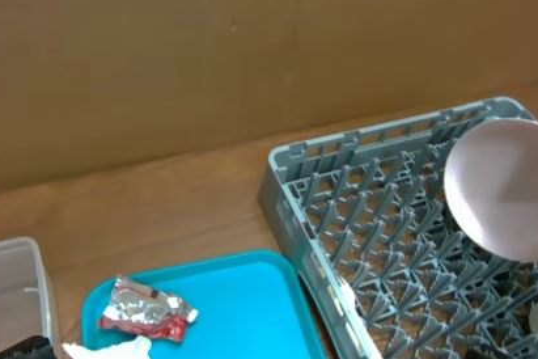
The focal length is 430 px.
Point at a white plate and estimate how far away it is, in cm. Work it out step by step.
Position in the image: (515, 207)
Opposite edges: (503, 119), (526, 261)
Apparent span = √((526 - 503)² + (261 - 119)²) = 144 px
Physical span ≈ 19.5 cm
Depth = focal length · physical span / apparent span = 430 · 19.5 / 144 = 58.2 cm
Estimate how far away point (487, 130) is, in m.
0.590
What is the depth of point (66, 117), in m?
0.623
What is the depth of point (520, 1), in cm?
74.1
